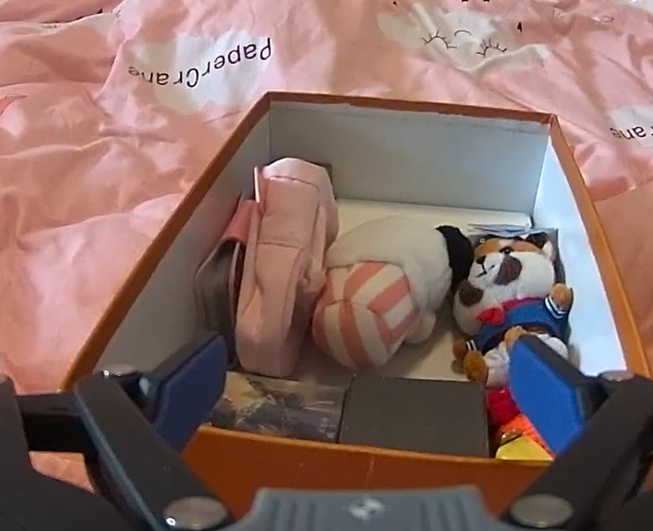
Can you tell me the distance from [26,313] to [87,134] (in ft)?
0.748

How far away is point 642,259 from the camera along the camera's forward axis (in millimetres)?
318

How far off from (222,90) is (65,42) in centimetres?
21.3

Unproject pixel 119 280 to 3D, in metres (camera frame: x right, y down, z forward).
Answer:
(-0.140, 0.012, 0.386)

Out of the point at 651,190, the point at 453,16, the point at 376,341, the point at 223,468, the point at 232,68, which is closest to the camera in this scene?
the point at 223,468

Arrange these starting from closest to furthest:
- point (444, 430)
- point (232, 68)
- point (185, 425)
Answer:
point (185, 425), point (444, 430), point (232, 68)

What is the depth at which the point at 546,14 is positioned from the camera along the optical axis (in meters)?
0.804

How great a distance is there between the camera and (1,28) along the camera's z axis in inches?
23.32

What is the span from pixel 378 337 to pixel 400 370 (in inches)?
1.93

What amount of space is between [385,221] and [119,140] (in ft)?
1.004

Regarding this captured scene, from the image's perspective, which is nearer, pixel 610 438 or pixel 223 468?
pixel 610 438

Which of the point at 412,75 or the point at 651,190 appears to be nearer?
the point at 651,190

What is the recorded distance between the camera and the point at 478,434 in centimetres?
27.6

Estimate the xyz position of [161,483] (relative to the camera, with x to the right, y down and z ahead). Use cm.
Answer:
(-2.0, 2.6, 6.5)

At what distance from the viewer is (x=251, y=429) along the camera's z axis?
297 mm

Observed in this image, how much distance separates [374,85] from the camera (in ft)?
1.917

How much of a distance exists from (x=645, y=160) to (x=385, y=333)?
1.295 feet

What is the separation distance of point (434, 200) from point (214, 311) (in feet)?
0.685

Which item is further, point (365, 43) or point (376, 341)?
point (365, 43)

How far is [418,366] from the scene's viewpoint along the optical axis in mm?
359

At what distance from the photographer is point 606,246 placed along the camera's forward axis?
259 mm

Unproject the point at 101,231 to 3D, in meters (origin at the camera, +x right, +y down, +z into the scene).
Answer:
(-0.170, -0.022, 0.422)

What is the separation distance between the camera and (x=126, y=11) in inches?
26.63
